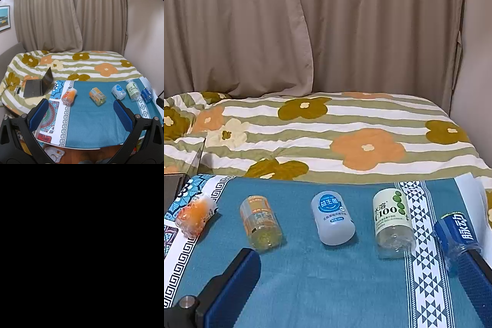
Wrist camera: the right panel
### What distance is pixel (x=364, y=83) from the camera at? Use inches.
~56.6 inches

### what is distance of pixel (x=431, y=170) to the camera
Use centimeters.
~76.5 centimeters

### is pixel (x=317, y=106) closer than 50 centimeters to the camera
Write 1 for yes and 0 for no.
0

